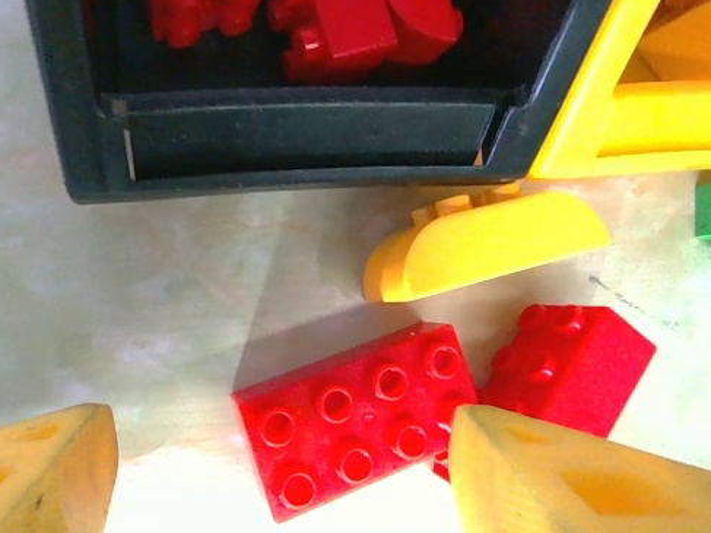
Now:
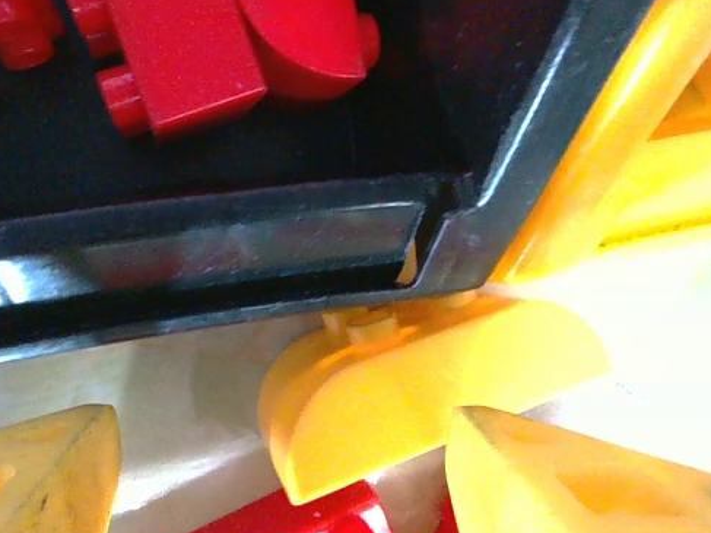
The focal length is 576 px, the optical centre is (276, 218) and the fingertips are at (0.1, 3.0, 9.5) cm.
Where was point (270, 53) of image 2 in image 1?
[400, 22]
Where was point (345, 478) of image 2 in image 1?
[436, 289]
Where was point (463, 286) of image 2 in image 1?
[515, 172]
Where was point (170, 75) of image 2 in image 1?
[341, 27]
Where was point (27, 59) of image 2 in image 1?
[236, 28]
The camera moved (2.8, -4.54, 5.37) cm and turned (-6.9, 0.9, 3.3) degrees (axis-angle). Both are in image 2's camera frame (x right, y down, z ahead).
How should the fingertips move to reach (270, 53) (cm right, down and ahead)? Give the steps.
Same point in image 1: (400, 22)
Lens distortion: small
Without the rotation = (400, 22) rotated by (6.9, -0.9, -3.3) degrees = (383, -65)
Disparity in y = -65 - 53 = -118 px
Pixels from centre = -65 - 218 = -283 px
Depth = (focal length * move down - pixels from centre * move ahead) / disparity = (576 * (-4.54) - (-283) * 5.37) / (-118) = (-2615.04 - (-1519.71)) / (-118) = -1095.33 / (-118) = 9.3 cm
Right of the camera = (x - centre x) * depth / focal length = (270 - 276) * 9.3 / 576 = -0.1 cm
Down from the camera = (y - centre y) * depth / focal length = (53 - 218) * 9.3 / 576 = -2.7 cm
From the fingertips = (right, down, depth) - fingertips = (-0.1, -2.7, 9.3) - (0.1, 3.0, 9.5) = (-0.2, -5.7, -0.2) cm
Between the fingers? no
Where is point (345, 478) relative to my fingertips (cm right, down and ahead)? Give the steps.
Same point in image 1: (436, 289)
Lens distortion: small
Without the rotation = (436, 289) rotated by (6.9, -0.9, -3.3) degrees = (427, 210)
Disparity in y = 210 - 478 = -268 px
Pixels from centre = 210 - 218 = -8 px
Depth = (focal length * move down - pixels from centre * move ahead) / disparity = (576 * (-4.54) - (-8) * 5.37) / (-268) = (-2615.04 - (-42.96)) / (-268) = -2572.08 / (-268) = 9.6 cm
Right of the camera = (x - centre x) * depth / focal length = (345 - 276) * 9.6 / 576 = 1.1 cm
Down from the camera = (y - centre y) * depth / focal length = (478 - 218) * 9.6 / 576 = 4.3 cm
From the fingertips = (right, down, depth) - fingertips = (1.1, 4.3, 9.6) - (0.1, 3.0, 9.5) = (1.0, 1.3, 0.1) cm
Between the fingers? maybe
